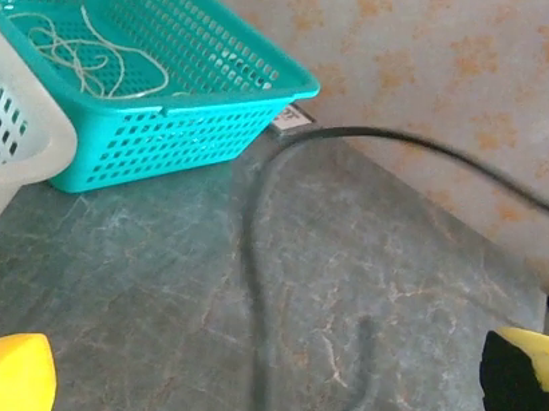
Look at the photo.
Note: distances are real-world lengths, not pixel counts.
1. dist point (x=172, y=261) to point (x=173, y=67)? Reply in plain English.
10.3 inches or so.
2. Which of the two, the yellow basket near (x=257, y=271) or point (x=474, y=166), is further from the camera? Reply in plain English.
No yellow basket in view, so I can't say.
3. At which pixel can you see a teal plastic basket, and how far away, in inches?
(x=197, y=63), 21.2 inches
